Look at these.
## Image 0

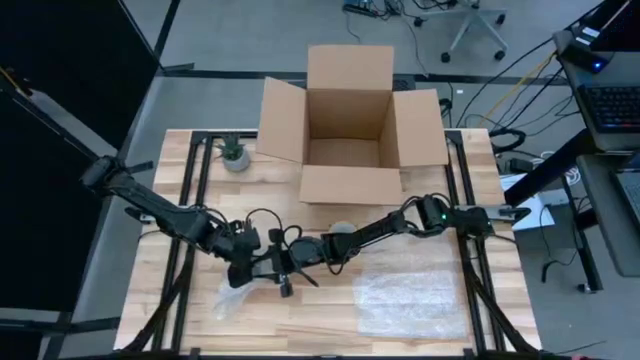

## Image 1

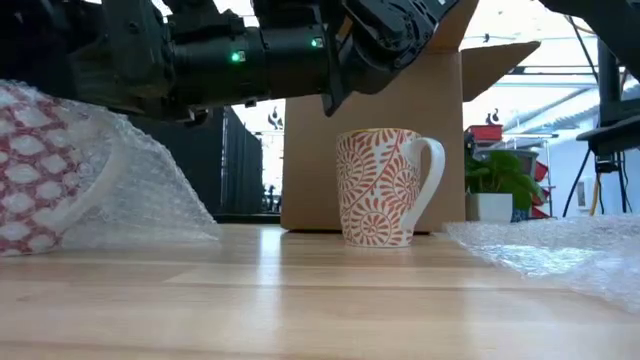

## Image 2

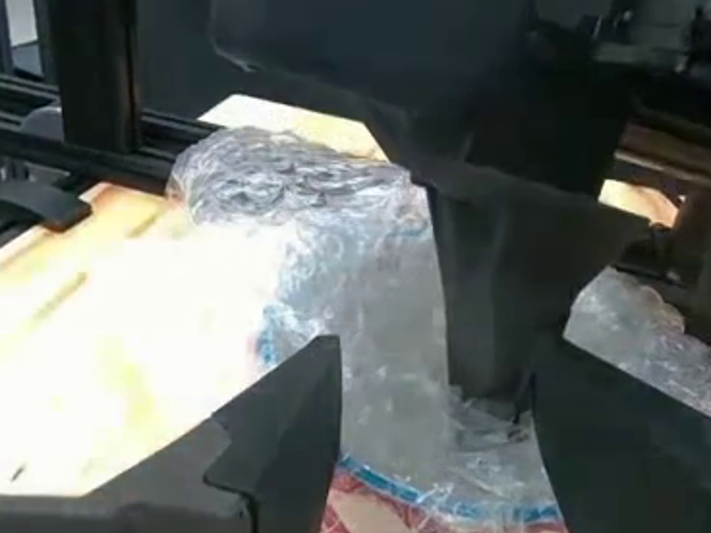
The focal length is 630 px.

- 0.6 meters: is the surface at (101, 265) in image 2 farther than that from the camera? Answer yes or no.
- No
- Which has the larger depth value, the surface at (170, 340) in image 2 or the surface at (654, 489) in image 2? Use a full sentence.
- Of the surface at (170, 340) in image 2 and the surface at (654, 489) in image 2, the one sitting further away is the surface at (170, 340) in image 2.
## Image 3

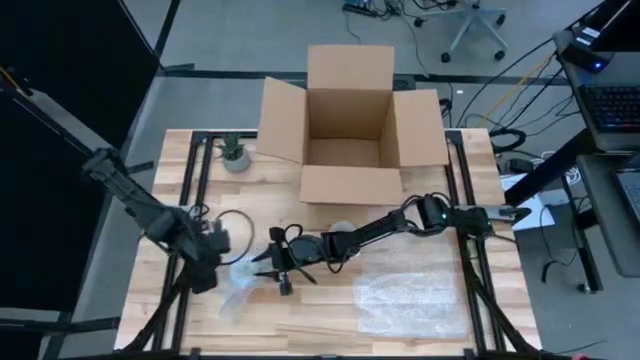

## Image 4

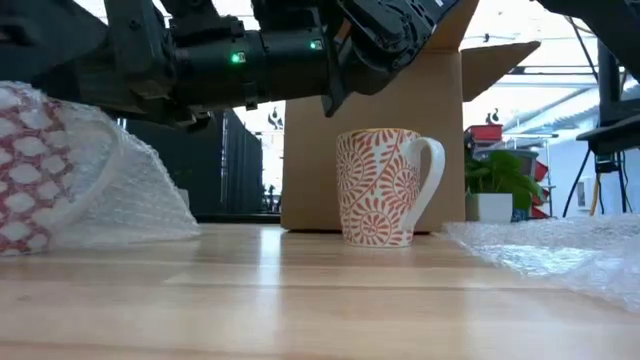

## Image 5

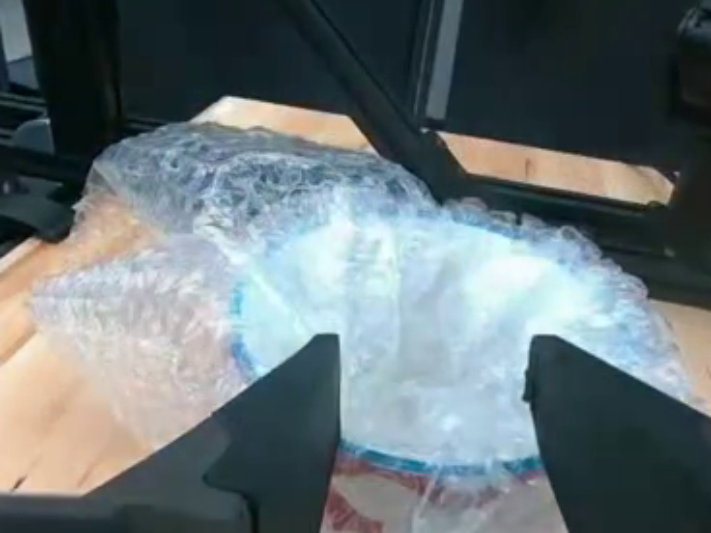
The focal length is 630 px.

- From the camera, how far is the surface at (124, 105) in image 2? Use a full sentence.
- The camera sees the surface at (124, 105) in image 2 at a depth of 0.361 meters.
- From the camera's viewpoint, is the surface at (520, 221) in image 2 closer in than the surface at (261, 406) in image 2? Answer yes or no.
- No
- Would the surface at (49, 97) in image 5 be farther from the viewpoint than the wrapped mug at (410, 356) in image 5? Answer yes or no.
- Yes
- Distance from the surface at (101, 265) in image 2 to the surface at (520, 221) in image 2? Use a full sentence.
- The distance from the surface at (520, 221) in image 2 to the surface at (101, 265) in image 2 is 0.260 meters.
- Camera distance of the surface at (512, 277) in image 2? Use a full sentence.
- The photo places the surface at (512, 277) in image 2 at a depth of 0.109 meters.
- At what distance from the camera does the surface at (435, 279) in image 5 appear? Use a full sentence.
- The scene depth at the surface at (435, 279) in image 5 is 0.160 meters.
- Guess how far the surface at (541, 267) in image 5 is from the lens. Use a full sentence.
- From where the picture was taken, the surface at (541, 267) in image 5 is about 0.157 meters away.
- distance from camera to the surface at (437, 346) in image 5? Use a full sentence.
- Along the camera's viewing axis, the surface at (437, 346) in image 5 is 0.149 meters out.
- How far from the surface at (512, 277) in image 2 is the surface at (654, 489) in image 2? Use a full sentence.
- The direct distance between the surface at (654, 489) in image 2 and the surface at (512, 277) in image 2 works out to 0.047 meters.
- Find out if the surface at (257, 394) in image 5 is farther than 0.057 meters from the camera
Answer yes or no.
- Yes
